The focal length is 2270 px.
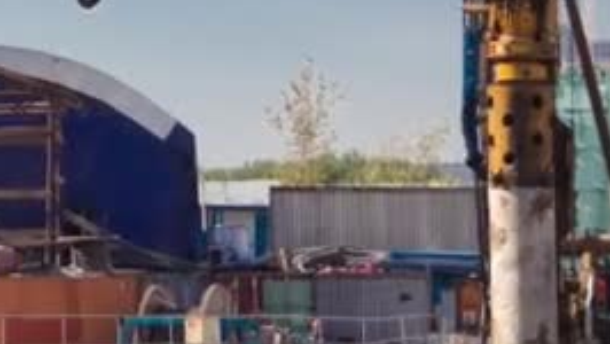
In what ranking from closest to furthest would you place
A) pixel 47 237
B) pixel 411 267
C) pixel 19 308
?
pixel 19 308
pixel 47 237
pixel 411 267

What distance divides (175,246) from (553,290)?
615 inches

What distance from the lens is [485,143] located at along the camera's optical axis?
3397 centimetres

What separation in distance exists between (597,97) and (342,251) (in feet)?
35.5

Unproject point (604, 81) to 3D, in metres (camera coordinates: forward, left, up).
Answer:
(68.15, -8.98, 2.72)

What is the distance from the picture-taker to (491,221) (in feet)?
109

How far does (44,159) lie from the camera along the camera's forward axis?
41.7m

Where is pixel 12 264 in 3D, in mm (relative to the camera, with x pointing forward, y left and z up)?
(34211, 4414, -1402)

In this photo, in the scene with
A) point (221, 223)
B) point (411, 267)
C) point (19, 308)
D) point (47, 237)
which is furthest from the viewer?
point (221, 223)

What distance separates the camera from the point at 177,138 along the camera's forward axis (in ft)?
159

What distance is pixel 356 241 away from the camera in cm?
5550

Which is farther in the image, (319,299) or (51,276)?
(319,299)

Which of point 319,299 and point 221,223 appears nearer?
point 319,299

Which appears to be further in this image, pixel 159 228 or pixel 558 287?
pixel 159 228

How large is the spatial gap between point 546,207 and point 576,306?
214 centimetres

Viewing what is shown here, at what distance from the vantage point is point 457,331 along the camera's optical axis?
38.6m

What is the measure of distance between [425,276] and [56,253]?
372 inches

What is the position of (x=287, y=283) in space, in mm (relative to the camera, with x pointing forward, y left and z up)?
(42979, 326, -2106)

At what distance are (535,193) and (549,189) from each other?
12.6 inches

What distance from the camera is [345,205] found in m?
55.5

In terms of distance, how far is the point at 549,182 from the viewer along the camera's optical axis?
109 feet

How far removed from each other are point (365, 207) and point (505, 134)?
22.5 meters

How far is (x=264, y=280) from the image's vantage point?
42880mm
